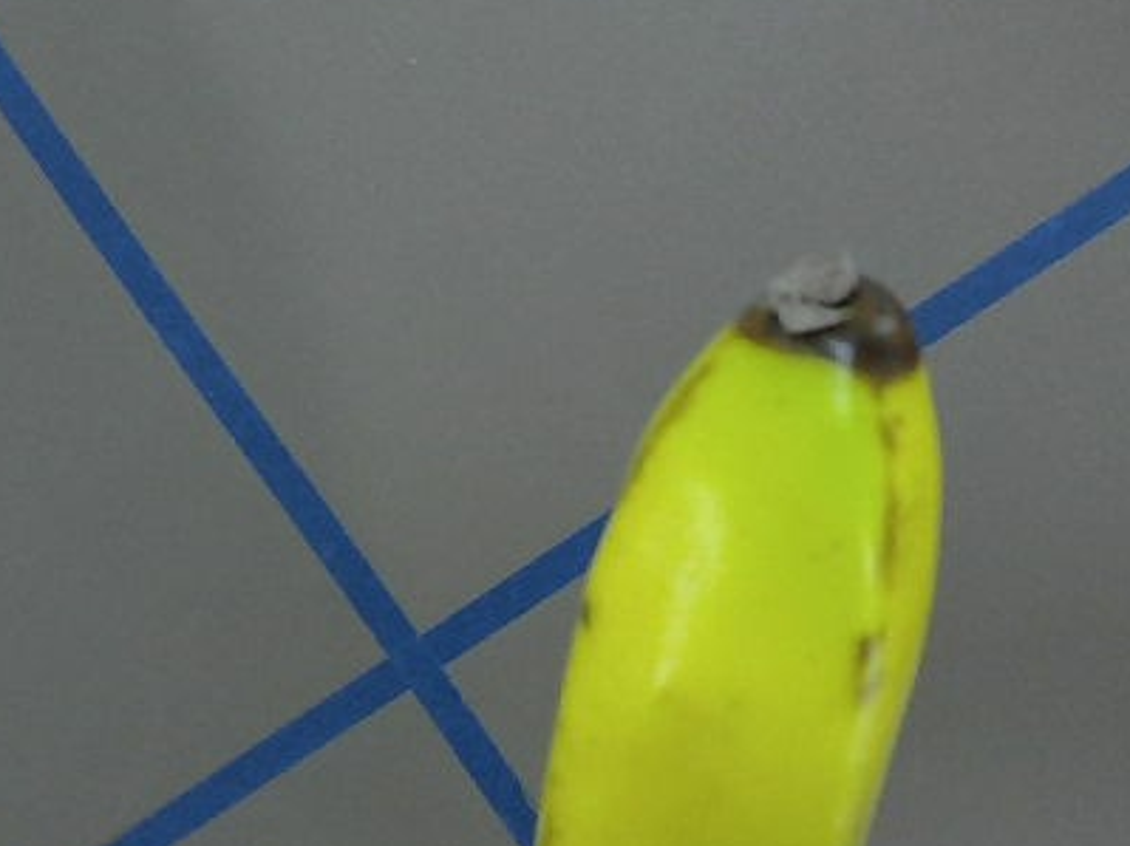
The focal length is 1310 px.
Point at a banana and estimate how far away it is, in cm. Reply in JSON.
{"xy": [763, 572], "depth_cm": 12.3}
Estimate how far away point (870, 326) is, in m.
0.13
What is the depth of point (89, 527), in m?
0.34
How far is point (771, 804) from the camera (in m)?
0.12
